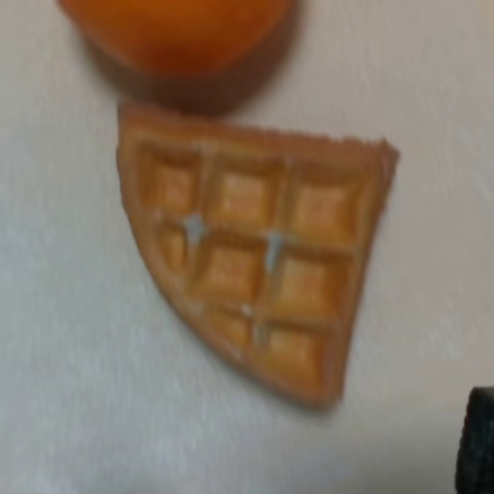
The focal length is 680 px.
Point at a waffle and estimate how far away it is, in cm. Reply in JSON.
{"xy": [259, 274], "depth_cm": 19.5}
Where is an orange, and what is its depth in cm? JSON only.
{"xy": [176, 22], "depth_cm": 16.9}
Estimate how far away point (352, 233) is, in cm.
19.1
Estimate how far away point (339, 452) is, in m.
0.237
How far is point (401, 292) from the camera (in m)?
0.224
